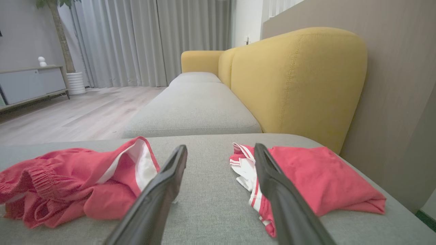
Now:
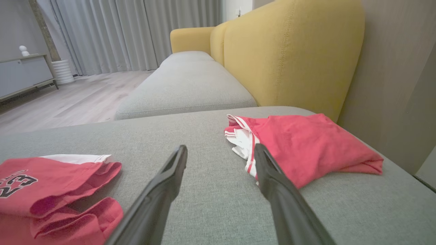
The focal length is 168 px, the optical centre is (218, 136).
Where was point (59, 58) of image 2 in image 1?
[74, 70]
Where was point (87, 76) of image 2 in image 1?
[98, 89]
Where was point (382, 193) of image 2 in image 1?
[384, 235]
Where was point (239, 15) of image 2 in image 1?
[247, 42]
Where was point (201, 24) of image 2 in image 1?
[210, 45]
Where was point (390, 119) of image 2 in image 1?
[393, 153]
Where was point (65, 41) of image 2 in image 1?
[81, 54]
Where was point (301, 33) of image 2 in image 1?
[306, 67]
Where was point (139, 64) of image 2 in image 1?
[149, 80]
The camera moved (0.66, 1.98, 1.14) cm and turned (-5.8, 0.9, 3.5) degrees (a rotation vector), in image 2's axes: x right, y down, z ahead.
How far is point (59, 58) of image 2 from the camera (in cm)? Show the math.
Same point in image 1: (74, 70)
Lens distortion: too large to triangulate
Depth by eye ≈ 264.4 cm
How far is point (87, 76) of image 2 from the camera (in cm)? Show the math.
Same point in image 1: (98, 89)
Lens distortion: small
Without the rotation = (98, 89) rotated by (5.8, -0.9, -3.5) degrees = (87, 77)
Parallax in y = 77 − 76 = 1 px, too small to triangulate
Depth by eye ≈ 317.0 cm
